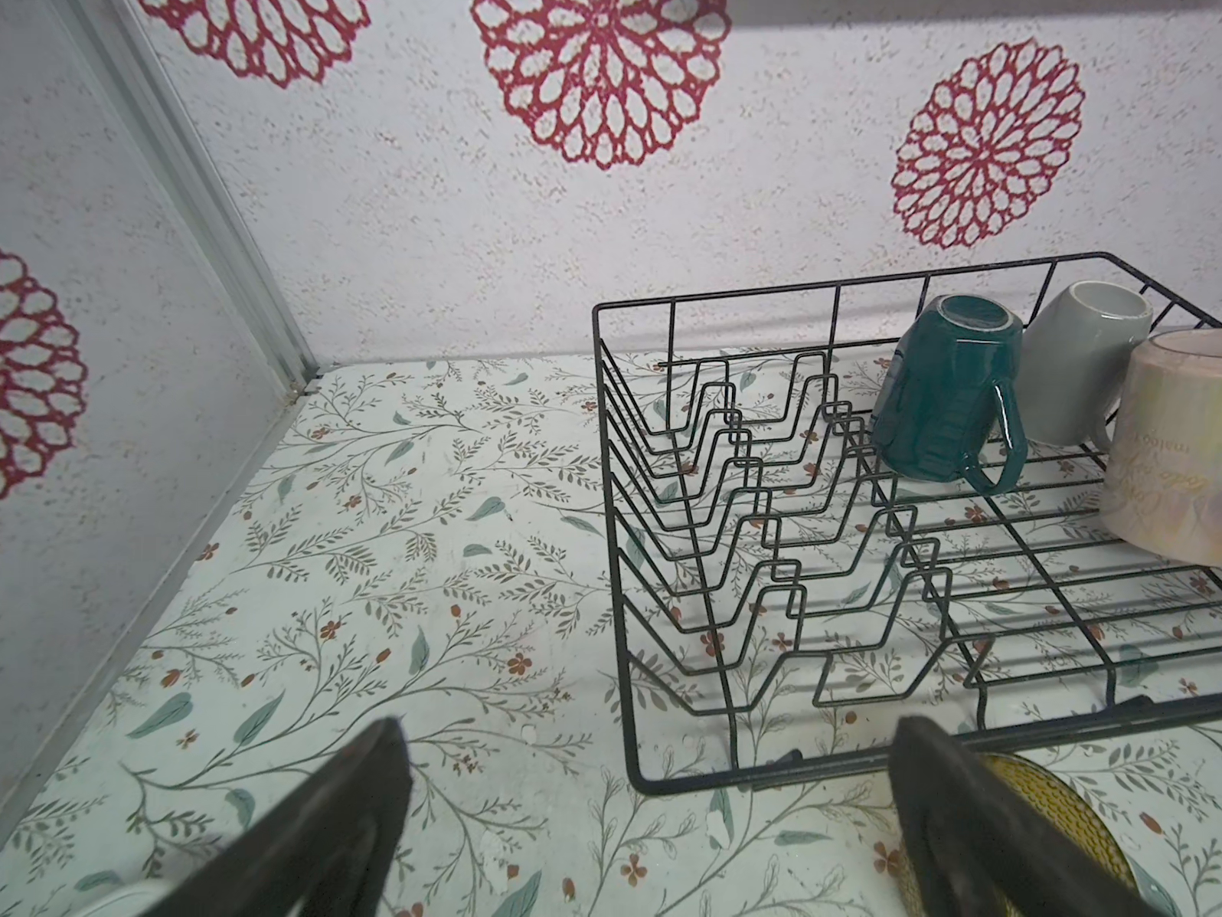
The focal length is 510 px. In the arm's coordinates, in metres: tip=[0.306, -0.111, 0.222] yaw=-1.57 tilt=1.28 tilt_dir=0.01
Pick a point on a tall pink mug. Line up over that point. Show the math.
Tall pink mug: pixel (1205, 443)
Going straight down, the gripper lands: below the image
Offset right in the image ~ 0.303 m
Offset up in the image ~ 0.180 m
Image right, in the arm's axes = (cos(yaw), sin(yaw)) = (cos(-1.57), sin(-1.57)) = (0.001, -1.000)
Image up, in the arm's axes = (-sin(yaw), cos(yaw)) = (1.000, 0.001)
Move = offset right * image right + offset up * image up = 0.303 * (0.001, -1.000) + 0.180 * (1.000, 0.001) = (0.180, -0.303) m
New position = tip + move = (0.306, -0.111) + (0.180, -0.303) = (0.486, -0.414) m
Distance to move = sqrt(0.180**2 + (-0.303)**2) = 0.352 m
Already lined up (within 0.02 m)? 0.352 >= 0.02, so no
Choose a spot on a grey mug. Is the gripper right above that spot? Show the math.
Grey mug: pixel (1079, 356)
Going straight down, the gripper lands: below the image
Offset right in the image ~ 0.295 m
Offset up in the image ~ 0.277 m
Image right, in the arm's axes = (cos(yaw), sin(yaw)) = (cos(-1.57), sin(-1.57)) = (0.001, -1.000)
Image up, in the arm's axes = (-sin(yaw), cos(yaw)) = (1.000, 0.001)
Move = offset right * image right + offset up * image up = 0.295 * (0.001, -1.000) + 0.277 * (1.000, 0.001) = (0.277, -0.295) m
New position = tip + move = (0.306, -0.111) + (0.277, -0.295) = (0.583, -0.406) m
Distance to move = sqrt(0.277**2 + (-0.295)**2) = 0.405 m
Lined up (within 0.02 m)? 0.405 >= 0.02, so no
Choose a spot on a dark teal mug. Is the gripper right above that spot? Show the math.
Dark teal mug: pixel (943, 397)
Going straight down, the gripper lands: below the image
Offset right in the image ~ 0.189 m
Offset up in the image ~ 0.247 m
Image right, in the arm's axes = (cos(yaw), sin(yaw)) = (cos(-1.57), sin(-1.57)) = (0.001, -1.000)
Image up, in the arm's axes = (-sin(yaw), cos(yaw)) = (1.000, 0.001)
Move = offset right * image right + offset up * image up = 0.189 * (0.001, -1.000) + 0.247 * (1.000, 0.001) = (0.247, -0.189) m
New position = tip + move = (0.306, -0.111) + (0.247, -0.189) = (0.553, -0.300) m
Distance to move = sqrt(0.247**2 + (-0.189)**2) = 0.311 m
Lined up (within 0.02 m)? 0.311 >= 0.02, so no
